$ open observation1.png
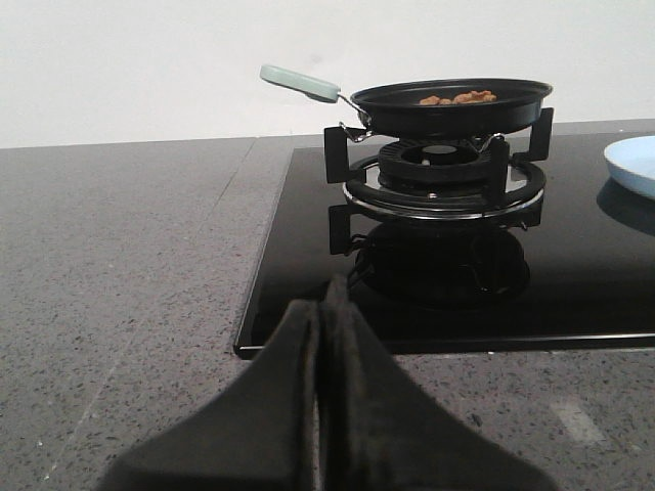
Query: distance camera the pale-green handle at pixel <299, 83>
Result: 384 mm.
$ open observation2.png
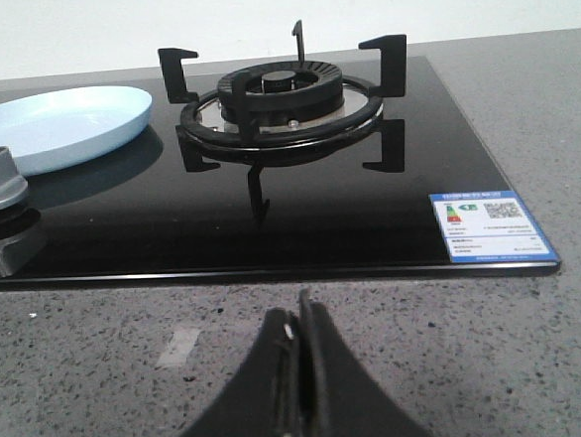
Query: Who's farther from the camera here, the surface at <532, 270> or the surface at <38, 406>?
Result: The surface at <532, 270>.
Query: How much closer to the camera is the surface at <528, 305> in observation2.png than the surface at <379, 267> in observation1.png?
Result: 118 mm.
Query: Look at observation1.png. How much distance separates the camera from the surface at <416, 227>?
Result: 378 mm.
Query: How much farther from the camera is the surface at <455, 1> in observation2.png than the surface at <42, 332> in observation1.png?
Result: 352 mm.
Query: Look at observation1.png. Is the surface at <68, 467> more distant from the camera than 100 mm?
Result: Yes.
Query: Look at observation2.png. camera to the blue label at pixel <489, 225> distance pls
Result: 248 mm.
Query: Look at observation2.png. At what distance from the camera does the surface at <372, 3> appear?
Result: 642 mm.
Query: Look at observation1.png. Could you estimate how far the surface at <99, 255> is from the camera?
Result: 375 mm.
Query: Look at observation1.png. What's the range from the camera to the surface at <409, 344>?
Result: 251 mm.
